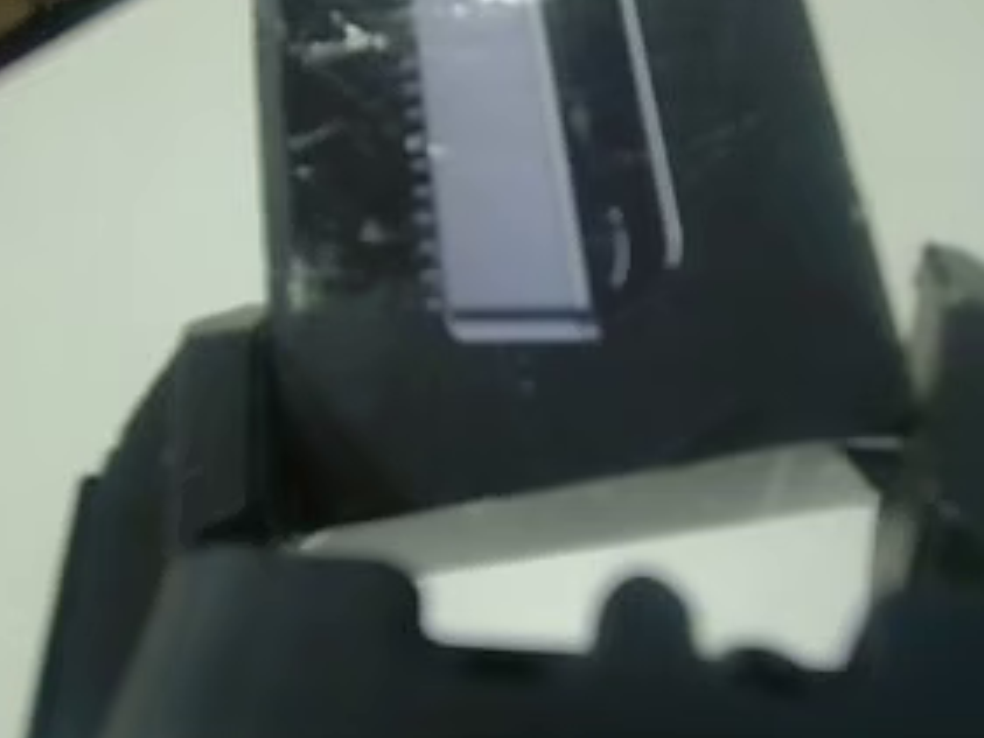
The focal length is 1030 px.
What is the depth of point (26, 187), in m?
0.48
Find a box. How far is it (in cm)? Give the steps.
Location: (572, 250)
Edges: (264, 108), (802, 13)
Apparent size = √((802 − 264)² + (108 − 13)²) = 546 px
True size ≈ 5.6 cm
Distance = focal length × true size / apparent size = 1030 × 5.6 / 546 = 10.6 cm
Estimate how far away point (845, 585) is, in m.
0.25
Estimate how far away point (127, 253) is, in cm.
41.9
